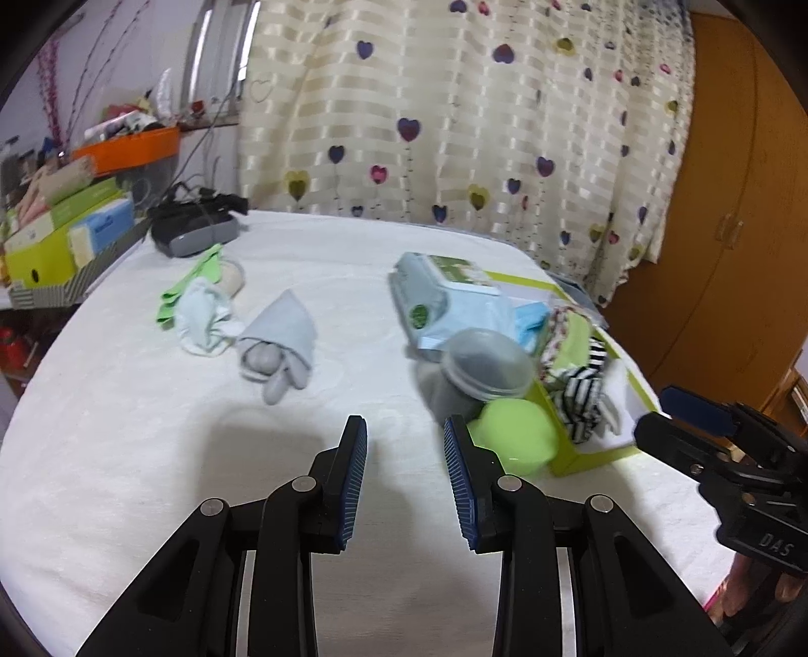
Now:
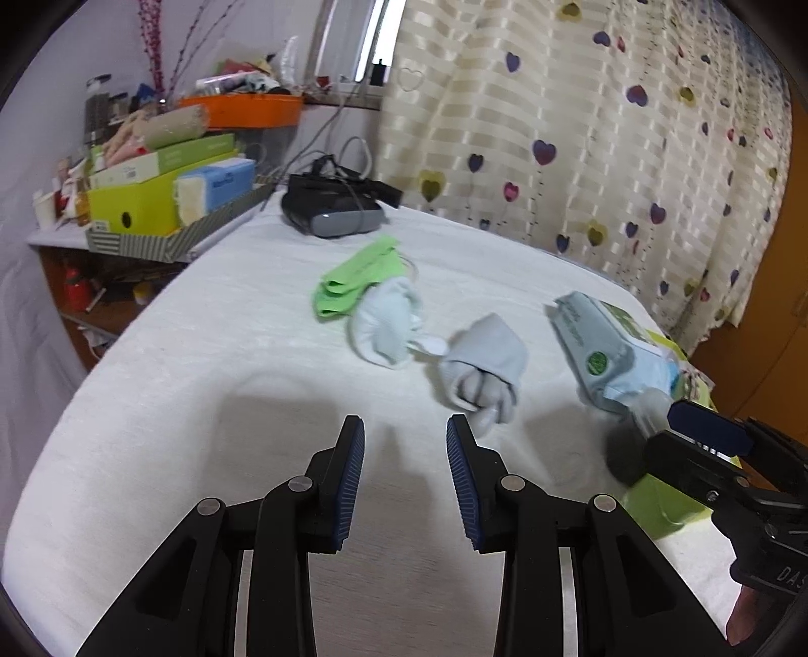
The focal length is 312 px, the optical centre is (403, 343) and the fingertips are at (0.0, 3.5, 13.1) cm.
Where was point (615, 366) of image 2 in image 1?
[436, 315]
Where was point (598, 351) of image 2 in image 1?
[419, 304]
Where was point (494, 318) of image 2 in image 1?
[287, 294]
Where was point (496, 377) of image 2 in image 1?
[276, 345]
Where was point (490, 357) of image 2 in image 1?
[273, 328]
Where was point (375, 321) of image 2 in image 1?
[185, 318]
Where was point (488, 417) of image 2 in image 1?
[275, 383]
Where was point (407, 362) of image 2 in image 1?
[222, 348]
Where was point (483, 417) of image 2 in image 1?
[272, 383]
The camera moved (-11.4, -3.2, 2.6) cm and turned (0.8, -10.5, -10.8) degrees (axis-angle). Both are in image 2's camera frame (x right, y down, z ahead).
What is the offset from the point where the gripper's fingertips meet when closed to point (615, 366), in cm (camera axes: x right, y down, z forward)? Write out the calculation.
Match in image 1: (436, 315)
Lens distortion: too large to triangulate
Depth ≈ 23.8 cm
Right of the camera ≈ 19.5 cm
Down from the camera ≈ 2.1 cm
From the fingertips = (right, down, depth) - fingertips = (19.5, 2.1, 23.8) - (0.0, 3.5, 13.1) = (19.5, -1.4, 10.7) cm
Is that point where the fingertips would close? no
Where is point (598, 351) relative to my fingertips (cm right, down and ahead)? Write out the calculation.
Match in image 1: (419, 304)
Lens distortion: too large to triangulate
Depth ≈ 25.9 cm
Right of the camera ≈ 18.9 cm
Down from the camera ≈ 0.8 cm
From the fingertips = (right, down, depth) - fingertips = (18.9, 0.8, 25.9) - (0.0, 3.5, 13.1) = (18.9, -2.7, 12.8) cm
Is that point where the fingertips would close? no
